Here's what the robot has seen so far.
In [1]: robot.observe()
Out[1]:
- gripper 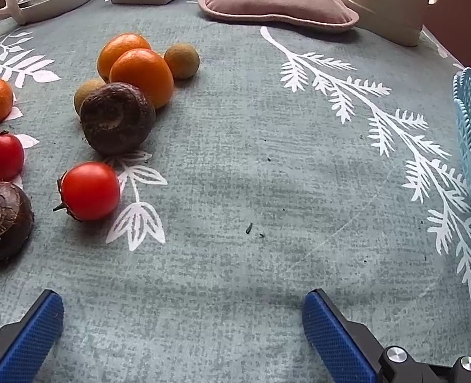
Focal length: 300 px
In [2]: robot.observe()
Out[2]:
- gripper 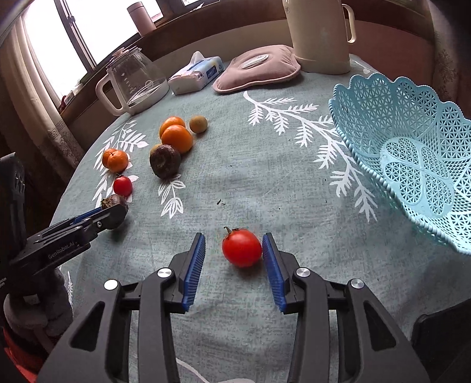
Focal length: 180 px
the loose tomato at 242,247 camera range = 11.2 centimetres.
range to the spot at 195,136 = 25.2 centimetres.
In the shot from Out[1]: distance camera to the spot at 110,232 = 12.7 centimetres.
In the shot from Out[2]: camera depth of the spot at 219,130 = 23.8 centimetres.
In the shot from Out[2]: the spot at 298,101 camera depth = 22.7 centimetres.
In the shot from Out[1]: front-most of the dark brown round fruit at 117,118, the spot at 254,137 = The dark brown round fruit at 117,118.
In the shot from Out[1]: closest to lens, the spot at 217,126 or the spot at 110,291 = The spot at 110,291.
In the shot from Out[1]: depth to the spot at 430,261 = 12.7 centimetres.
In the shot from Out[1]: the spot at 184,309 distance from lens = 10.9 centimetres.
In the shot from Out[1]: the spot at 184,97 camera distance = 19.0 centimetres.
